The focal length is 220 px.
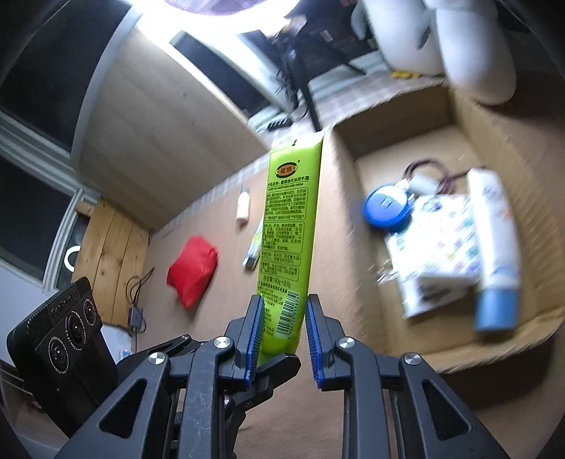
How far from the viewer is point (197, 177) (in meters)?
0.493

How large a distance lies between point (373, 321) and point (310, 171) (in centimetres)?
12.1

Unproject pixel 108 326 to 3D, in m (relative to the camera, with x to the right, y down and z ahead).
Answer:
(-0.614, 0.283, 0.538)

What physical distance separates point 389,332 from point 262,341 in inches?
5.00

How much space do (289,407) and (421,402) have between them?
0.215 m

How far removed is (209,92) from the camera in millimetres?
311

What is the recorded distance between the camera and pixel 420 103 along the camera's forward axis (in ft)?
0.582

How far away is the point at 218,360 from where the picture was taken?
0.067 meters

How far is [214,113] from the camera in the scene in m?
0.350

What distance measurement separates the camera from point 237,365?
6.8cm

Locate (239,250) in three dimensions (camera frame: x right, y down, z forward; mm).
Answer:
(-73, 10, 354)

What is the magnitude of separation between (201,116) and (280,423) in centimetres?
51.8

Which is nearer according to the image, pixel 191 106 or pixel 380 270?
pixel 380 270

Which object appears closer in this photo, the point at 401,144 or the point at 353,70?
the point at 401,144

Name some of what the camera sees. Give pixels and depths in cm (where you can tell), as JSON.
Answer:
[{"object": "blue cap", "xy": [498, 310]}, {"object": "open cardboard box", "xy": [357, 226], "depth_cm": 18.2}, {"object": "blue round tin", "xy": [387, 208], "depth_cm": 19.4}, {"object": "patterned packet", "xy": [441, 244], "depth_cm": 13.4}]

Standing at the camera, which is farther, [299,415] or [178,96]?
[178,96]

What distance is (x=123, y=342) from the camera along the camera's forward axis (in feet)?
1.845

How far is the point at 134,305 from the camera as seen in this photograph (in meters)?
0.566
